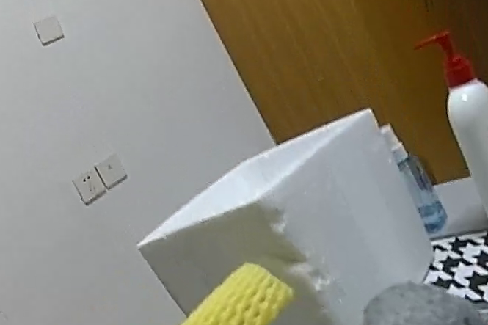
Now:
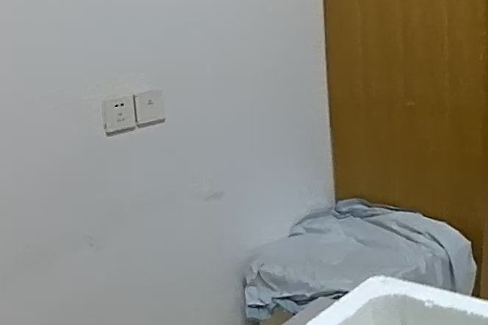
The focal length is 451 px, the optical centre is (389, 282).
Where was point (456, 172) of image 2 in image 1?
[381, 116]
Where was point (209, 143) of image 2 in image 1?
[170, 180]
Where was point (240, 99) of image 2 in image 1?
[181, 136]
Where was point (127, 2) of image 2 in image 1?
[59, 100]
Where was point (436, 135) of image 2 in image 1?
[351, 94]
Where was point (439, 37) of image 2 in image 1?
[317, 16]
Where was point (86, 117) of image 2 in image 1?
[65, 197]
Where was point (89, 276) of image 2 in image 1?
[114, 319]
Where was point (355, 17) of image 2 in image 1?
[247, 32]
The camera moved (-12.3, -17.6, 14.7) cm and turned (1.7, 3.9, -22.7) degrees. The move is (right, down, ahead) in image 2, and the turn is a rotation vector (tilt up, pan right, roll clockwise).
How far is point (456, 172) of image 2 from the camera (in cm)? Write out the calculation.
In image 1: (381, 116)
Lens distortion: too large to triangulate
Estimated depth ≈ 138.4 cm
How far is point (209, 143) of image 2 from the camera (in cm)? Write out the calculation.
In image 1: (170, 180)
Lens distortion: too large to triangulate
Estimated depth ≈ 113.7 cm
